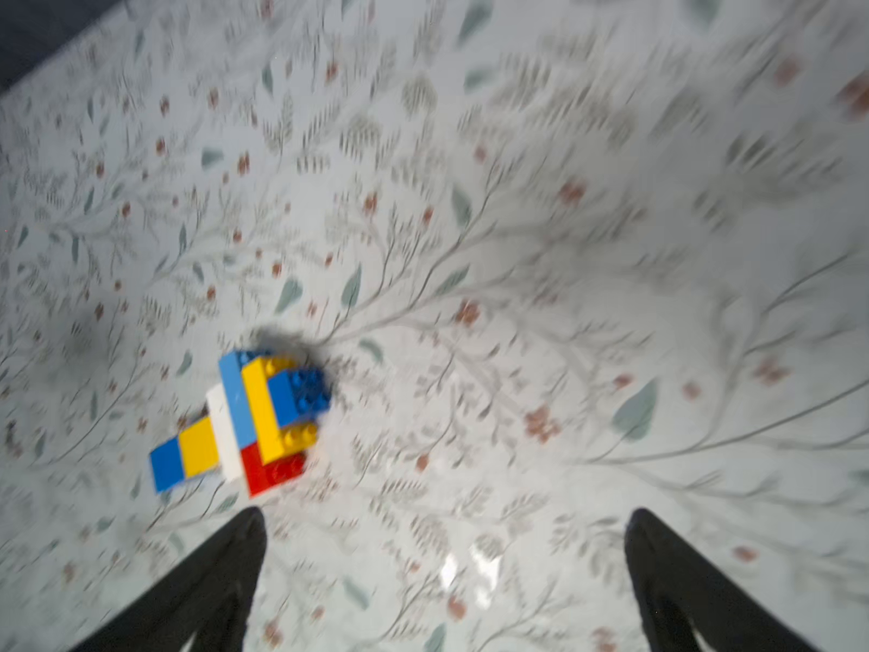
- Distance, please: fingertips to the blue block @ 166,458. Round it. Reply in plain English.
- I'd put it at 30 centimetres.
- How far forward of the tool tip is the yellow brick @ 199,449, along the tool axis? Round it. Reply in plain English.
- Something like 14 centimetres.
- is the yellow brick @ 199,449 left of the jaws
(Y/N)
- Y.
